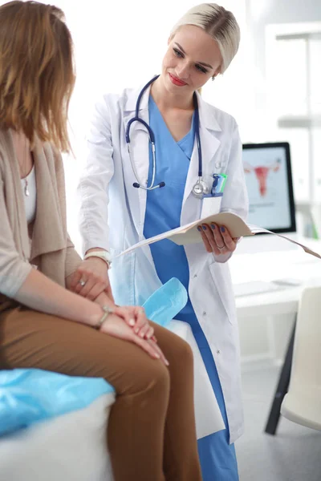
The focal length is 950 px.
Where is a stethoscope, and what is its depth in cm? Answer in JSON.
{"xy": [201, 181], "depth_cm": 246.4}
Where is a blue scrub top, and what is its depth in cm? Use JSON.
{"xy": [168, 200], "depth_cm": 247.9}
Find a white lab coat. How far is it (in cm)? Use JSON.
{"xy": [127, 224], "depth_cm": 248.9}
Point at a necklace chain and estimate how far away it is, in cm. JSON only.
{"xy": [25, 172], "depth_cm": 206.4}
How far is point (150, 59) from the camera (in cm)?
365.2
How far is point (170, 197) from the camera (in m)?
2.483
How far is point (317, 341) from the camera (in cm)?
285.9
